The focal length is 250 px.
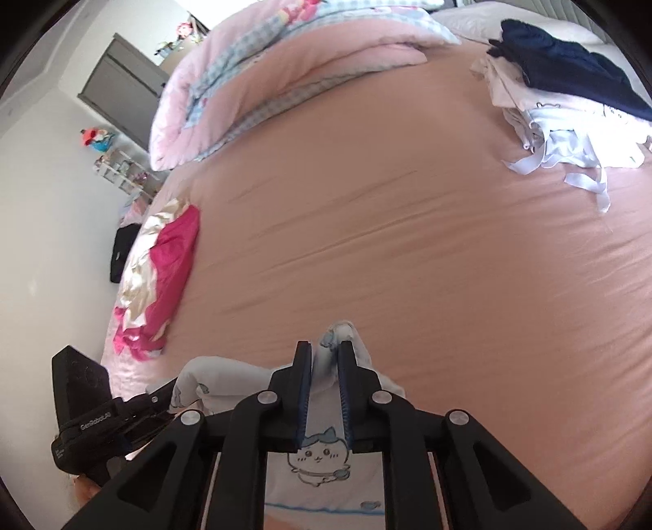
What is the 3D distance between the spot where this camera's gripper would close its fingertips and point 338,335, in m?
0.017

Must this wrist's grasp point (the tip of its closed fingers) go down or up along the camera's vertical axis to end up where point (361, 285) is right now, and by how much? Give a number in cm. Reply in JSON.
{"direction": "up", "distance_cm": 3.5}

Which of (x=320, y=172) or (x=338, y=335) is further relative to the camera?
(x=320, y=172)

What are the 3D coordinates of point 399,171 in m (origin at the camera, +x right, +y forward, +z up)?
(0.088, 0.268, 0.133)

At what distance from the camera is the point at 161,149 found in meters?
0.567

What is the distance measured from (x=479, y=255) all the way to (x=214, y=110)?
0.695 meters

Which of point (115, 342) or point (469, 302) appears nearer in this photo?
point (469, 302)

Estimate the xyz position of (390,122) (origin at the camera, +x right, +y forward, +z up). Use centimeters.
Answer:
(10.1, 31.9, 24.9)

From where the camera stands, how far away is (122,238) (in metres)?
1.610

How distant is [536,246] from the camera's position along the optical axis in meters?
0.155

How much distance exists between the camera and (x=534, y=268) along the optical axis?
15.1 cm

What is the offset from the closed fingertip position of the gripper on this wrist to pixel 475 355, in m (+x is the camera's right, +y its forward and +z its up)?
(0.109, 0.026, -0.016)

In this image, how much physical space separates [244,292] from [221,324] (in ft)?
0.180

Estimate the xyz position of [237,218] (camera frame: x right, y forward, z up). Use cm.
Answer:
(-15.4, 41.8, 11.6)

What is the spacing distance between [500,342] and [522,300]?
0.125ft

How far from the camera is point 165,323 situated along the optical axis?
387 millimetres

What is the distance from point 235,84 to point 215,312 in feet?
1.815

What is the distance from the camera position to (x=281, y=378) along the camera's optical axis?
0.093m

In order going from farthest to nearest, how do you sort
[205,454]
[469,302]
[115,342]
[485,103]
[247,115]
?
[247,115], [115,342], [485,103], [469,302], [205,454]

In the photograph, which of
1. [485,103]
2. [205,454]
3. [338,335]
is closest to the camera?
[205,454]

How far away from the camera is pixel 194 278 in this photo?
0.415m

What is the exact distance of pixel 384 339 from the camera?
20.0 cm

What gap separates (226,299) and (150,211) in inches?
40.21

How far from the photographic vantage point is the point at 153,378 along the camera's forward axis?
1.210ft

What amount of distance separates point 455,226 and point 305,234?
0.573 feet

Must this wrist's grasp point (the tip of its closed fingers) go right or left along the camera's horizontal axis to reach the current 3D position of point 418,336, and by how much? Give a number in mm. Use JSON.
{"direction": "right", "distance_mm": 73}

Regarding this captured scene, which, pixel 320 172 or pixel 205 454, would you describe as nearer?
pixel 205 454
